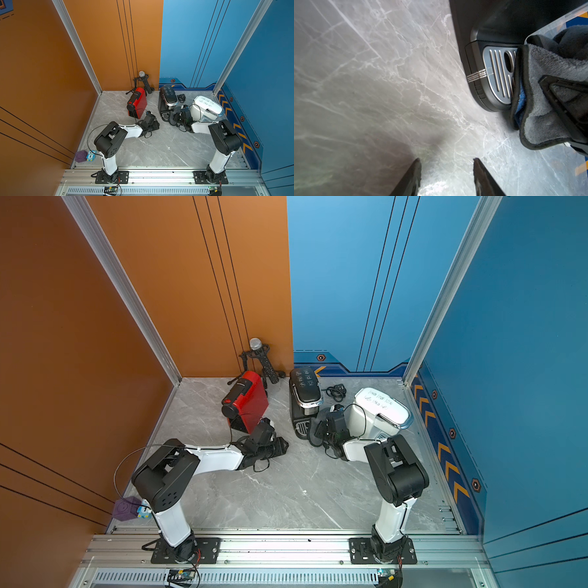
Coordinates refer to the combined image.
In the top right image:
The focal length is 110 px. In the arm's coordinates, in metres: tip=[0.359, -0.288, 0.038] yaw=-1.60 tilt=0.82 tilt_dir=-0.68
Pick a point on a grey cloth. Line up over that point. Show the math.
Grey cloth: at (539, 112)
Where the gripper would land: (436, 157)
Error right in the image ≈ 0.128 m
Error up in the image ≈ 0.043 m
Image right, in the arm's axes = (cos(yaw), sin(yaw)) = (cos(-1.60), sin(-1.60)) = (-0.029, -1.000)
Image up, in the arm's axes = (-sin(yaw), cos(yaw)) = (1.000, -0.029)
Move = error right · image right + error up · image up = 0.128 · (-0.029, -1.000) + 0.043 · (1.000, -0.029) = (0.039, -0.129) m
Goal = tip + move = (0.359, -0.288) + (0.039, -0.129) = (0.398, -0.417) m
Distance to move = √(0.039² + (-0.129)²) = 0.135 m
Lined up already (within 0.02 m)? 0.135 ≥ 0.02, so no
